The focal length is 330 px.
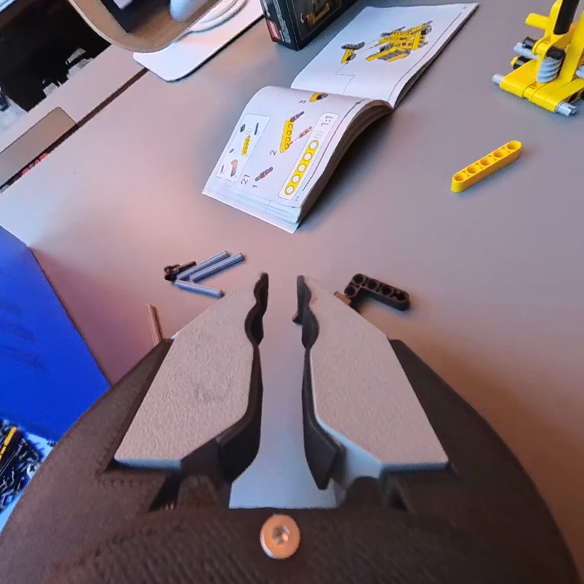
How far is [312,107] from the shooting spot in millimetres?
233

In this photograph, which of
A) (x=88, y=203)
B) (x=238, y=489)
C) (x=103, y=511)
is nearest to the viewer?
(x=103, y=511)

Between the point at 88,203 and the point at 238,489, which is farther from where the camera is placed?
the point at 88,203

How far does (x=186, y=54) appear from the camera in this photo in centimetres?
40.3

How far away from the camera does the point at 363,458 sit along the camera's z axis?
64 mm

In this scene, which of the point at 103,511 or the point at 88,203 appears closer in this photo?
the point at 103,511

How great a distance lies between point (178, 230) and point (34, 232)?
183 millimetres

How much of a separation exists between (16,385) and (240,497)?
10.4cm

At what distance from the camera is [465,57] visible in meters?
0.247

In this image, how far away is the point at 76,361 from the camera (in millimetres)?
187

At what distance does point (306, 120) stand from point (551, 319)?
0.186 metres

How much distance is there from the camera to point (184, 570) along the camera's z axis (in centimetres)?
4.4

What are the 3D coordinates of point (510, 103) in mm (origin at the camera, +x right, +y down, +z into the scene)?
(134, -116, 213)

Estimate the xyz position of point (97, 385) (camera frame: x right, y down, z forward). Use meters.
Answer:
(-0.112, 0.054, 0.183)

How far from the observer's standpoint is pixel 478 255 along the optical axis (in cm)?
17.1

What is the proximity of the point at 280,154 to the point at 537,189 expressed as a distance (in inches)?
6.06

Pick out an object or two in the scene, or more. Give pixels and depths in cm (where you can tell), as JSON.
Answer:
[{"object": "yellow beam", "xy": [486, 166], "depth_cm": 18.5}, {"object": "small black pin", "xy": [176, 269], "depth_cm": 22.7}, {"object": "black L-shaped beam", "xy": [376, 292], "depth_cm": 16.9}, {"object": "open instruction booklet", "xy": [316, 136], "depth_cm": 22.1}, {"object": "monitor stand", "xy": [191, 34]}, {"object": "grey table", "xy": [444, 339], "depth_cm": 15.5}]

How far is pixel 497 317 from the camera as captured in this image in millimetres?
153
